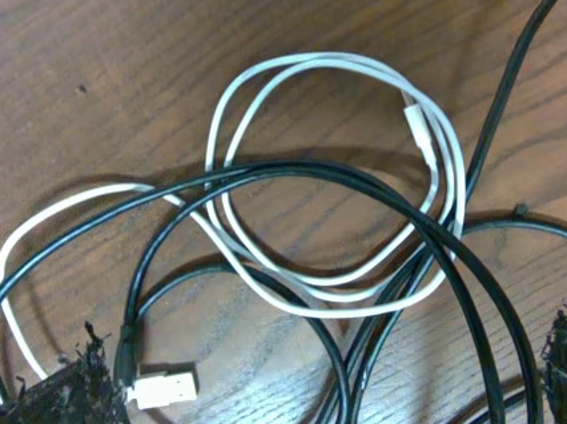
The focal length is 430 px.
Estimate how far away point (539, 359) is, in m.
0.187
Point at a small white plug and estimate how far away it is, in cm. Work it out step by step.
Pixel: (161, 388)
Opposite edges: (126, 395), (195, 385)
Size in the image = sqrt((195 - 126)^2 + (395 - 385)^2) = 70 px
True size ≈ 3.1 cm
Depth = focal length * true size / size in the image = 430 * 3.1 / 70 = 19.0 cm
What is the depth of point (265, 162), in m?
0.183
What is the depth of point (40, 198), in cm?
19.0
